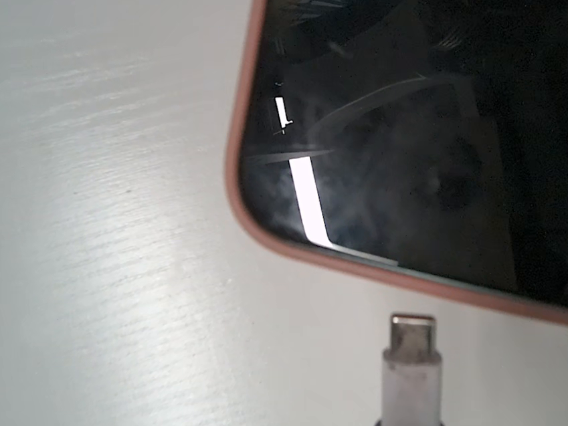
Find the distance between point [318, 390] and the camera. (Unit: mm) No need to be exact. 170 mm
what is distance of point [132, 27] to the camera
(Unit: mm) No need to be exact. 171 mm
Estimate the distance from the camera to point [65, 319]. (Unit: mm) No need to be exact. 181 mm
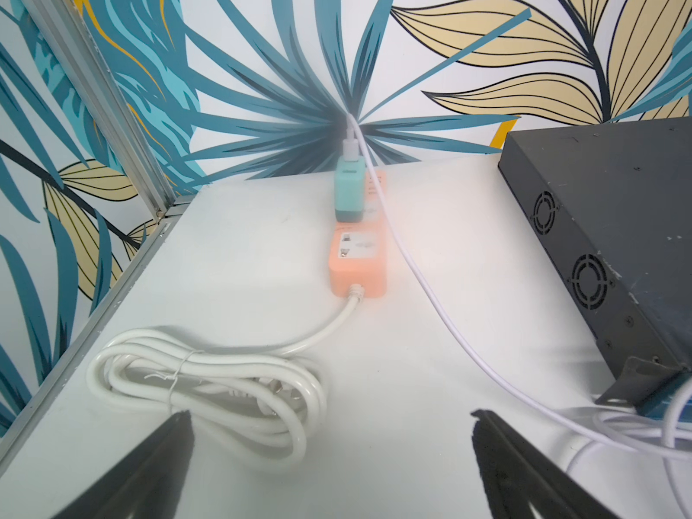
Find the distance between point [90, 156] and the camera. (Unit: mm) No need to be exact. 351 mm
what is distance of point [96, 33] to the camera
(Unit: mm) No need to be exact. 328 mm
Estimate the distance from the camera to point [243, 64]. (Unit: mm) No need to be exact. 354 mm
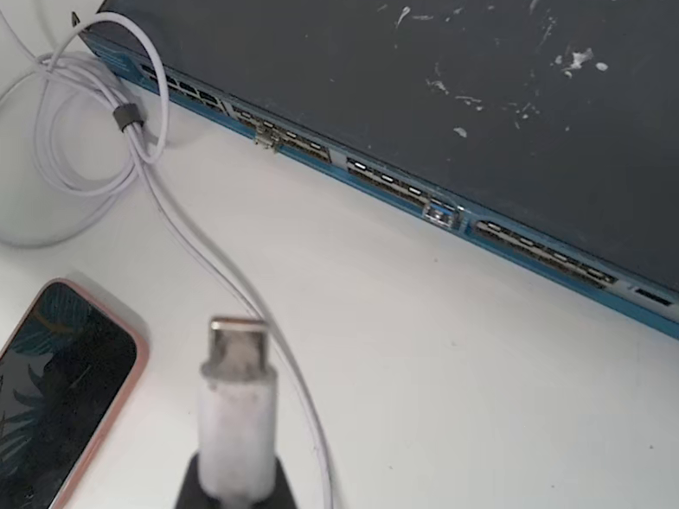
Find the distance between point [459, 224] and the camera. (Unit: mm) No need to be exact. 296 mm
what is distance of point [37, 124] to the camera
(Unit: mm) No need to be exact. 345 mm
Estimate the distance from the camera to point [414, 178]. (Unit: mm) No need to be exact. 277 mm
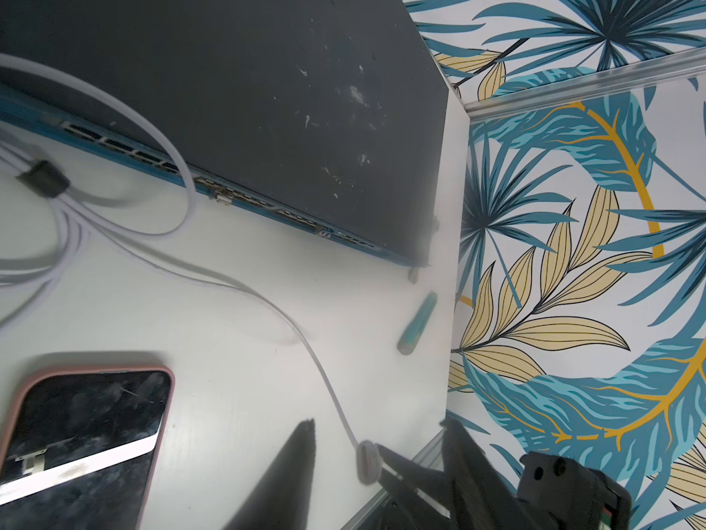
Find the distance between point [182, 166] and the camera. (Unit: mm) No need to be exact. 164 mm
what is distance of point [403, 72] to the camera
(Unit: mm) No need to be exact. 375 mm
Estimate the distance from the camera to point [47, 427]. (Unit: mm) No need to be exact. 176 mm
